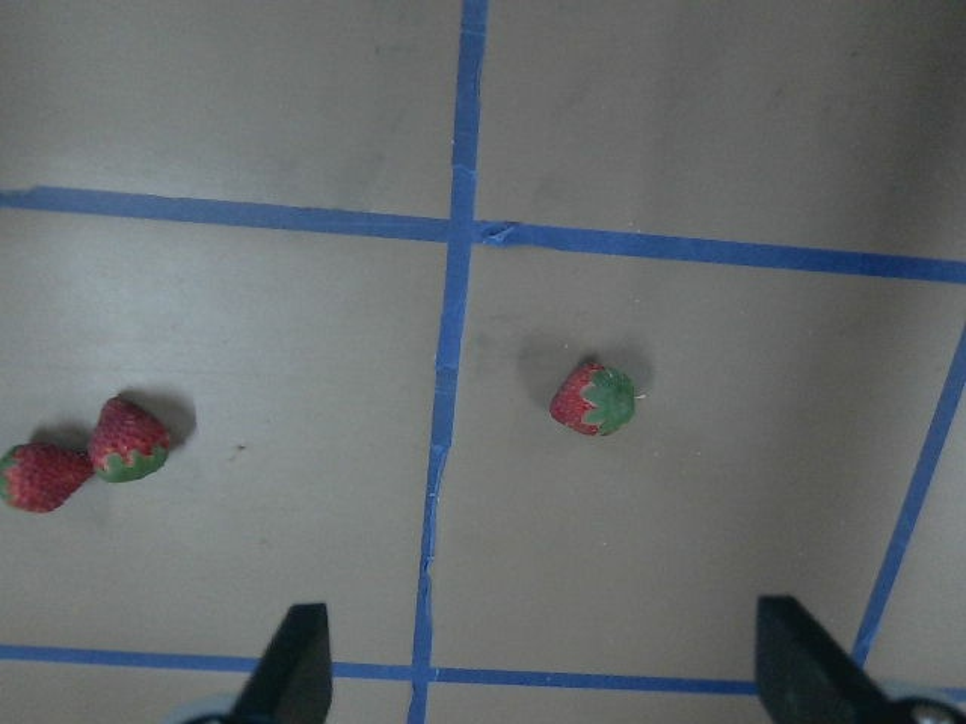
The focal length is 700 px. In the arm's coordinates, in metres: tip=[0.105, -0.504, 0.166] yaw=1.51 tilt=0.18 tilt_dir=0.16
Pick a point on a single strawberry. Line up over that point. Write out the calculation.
Single strawberry: at (596, 400)
Going straight down, the gripper lands at: (499, 388)
Offset right in the image ≈ 0.039 m
Offset up in the image ≈ 0.002 m
Image right, in the arm's axes = (cos(yaw), sin(yaw)) = (cos(1.51), sin(1.51)) = (0.061, 0.998)
Image up, in the arm's axes = (-sin(yaw), cos(yaw)) = (-0.998, 0.061)
Move = offset right * image right + offset up * image up = 0.039 * (0.061, 0.998) + 0.002 * (-0.998, 0.061) = (0.000, 0.039) m
New position = tip + move = (0.105, -0.504) + (0.000, 0.039) = (0.105, -0.465) m
Distance to move = sqrt(0.000^2 + 0.039^2) = 0.039 m
Already lined up (within 0.02 m)? 0.039 >= 0.02, so no
